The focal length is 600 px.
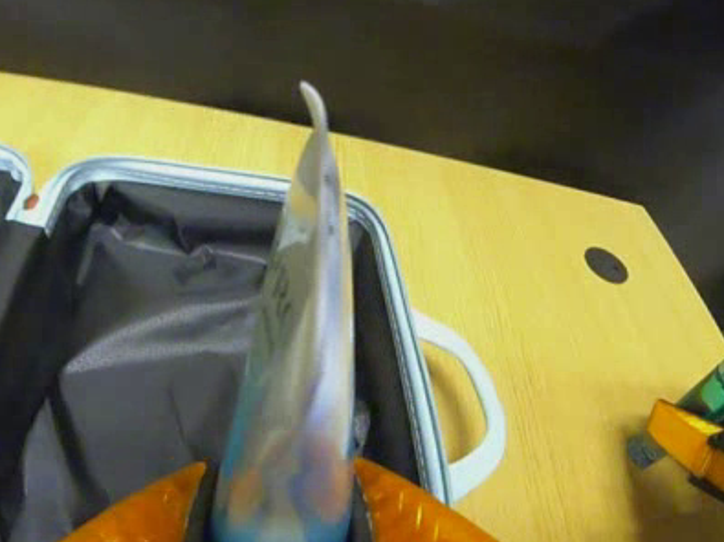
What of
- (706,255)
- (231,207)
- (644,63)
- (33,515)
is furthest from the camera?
(706,255)

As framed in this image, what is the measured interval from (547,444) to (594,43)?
0.410 metres

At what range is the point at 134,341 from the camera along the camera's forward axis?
12.47 inches

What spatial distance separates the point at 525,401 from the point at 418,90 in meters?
0.338

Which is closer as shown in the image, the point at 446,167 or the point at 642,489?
the point at 642,489

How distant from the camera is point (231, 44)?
0.482 m

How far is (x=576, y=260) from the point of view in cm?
55.2

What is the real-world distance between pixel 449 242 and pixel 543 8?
0.261 metres

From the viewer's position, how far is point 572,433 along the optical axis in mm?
410

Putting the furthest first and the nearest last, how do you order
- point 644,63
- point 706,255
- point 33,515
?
1. point 706,255
2. point 644,63
3. point 33,515

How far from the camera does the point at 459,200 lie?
1.831 ft

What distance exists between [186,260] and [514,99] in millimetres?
373

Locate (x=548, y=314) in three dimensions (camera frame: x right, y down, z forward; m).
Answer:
(0.164, 0.045, 0.490)

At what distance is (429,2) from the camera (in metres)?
0.458

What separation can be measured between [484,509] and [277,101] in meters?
0.445

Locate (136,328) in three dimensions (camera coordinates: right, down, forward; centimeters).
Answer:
(-13.1, 4.1, 32.1)

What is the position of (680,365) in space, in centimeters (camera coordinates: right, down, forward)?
(31.5, 11.1, 50.4)

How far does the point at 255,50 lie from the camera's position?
1.603 feet

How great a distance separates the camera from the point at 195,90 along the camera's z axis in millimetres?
522

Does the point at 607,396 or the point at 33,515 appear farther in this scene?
the point at 607,396

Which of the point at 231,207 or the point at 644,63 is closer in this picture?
the point at 231,207

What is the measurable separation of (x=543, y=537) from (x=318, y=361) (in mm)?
325

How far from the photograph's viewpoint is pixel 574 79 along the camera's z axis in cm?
52.5
